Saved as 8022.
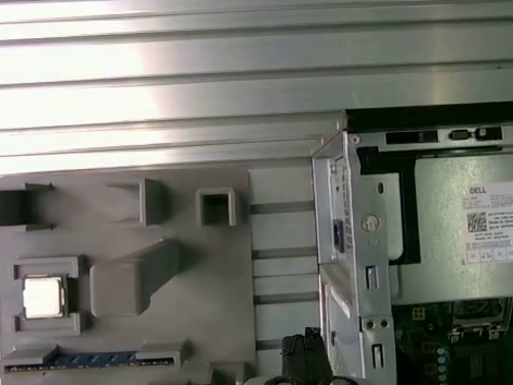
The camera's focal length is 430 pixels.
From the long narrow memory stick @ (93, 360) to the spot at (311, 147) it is 256mm.
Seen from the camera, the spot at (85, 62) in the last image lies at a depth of 388mm.
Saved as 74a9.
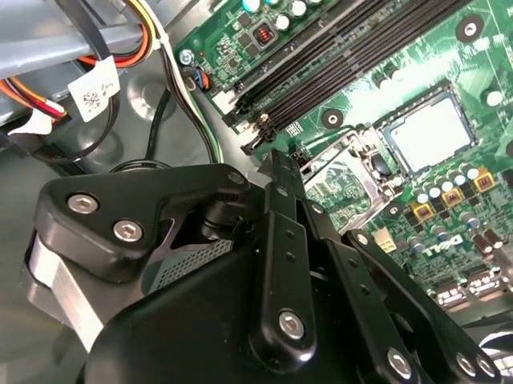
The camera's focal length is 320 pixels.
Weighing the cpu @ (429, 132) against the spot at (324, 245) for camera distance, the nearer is the spot at (324, 245).
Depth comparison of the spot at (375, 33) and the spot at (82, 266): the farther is the spot at (375, 33).
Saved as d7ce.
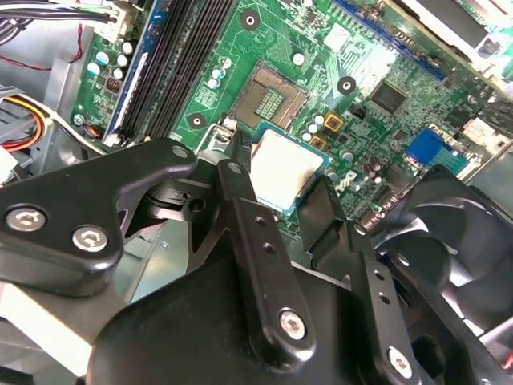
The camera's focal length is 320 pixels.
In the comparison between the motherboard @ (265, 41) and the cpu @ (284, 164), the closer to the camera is the cpu.
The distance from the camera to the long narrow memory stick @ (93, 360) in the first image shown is 364mm.
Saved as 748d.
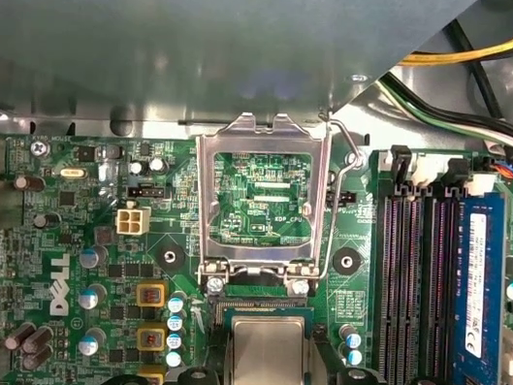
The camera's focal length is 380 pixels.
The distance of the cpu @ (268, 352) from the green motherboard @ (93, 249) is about 82mm.
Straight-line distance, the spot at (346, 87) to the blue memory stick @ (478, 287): 96mm.
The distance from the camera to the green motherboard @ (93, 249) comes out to 153mm.
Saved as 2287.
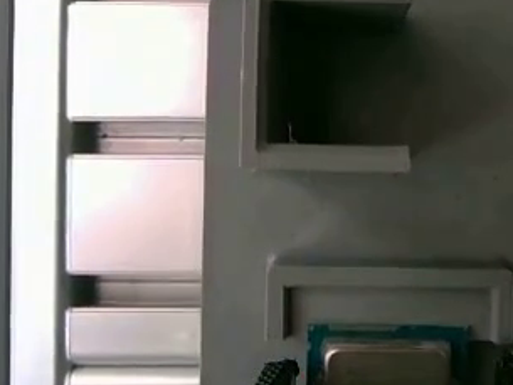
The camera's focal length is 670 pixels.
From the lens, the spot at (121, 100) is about 178mm away.
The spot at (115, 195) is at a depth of 180mm.
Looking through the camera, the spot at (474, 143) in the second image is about 175mm away.
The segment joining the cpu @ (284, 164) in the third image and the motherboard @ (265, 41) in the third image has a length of 98mm.
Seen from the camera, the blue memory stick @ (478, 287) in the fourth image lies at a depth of 145mm.
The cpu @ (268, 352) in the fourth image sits 155mm from the camera.
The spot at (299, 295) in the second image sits 72mm from the camera.
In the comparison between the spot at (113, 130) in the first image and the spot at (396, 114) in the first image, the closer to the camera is the spot at (396, 114) in the first image.
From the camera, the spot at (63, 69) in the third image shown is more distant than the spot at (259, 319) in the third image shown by 156mm.
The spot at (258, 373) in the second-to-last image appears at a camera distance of 155mm.
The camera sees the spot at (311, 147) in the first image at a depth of 379mm.
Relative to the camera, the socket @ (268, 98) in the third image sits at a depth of 217mm.
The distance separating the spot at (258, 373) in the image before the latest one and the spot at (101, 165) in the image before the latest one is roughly 108mm.
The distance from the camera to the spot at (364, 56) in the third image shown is 203mm.
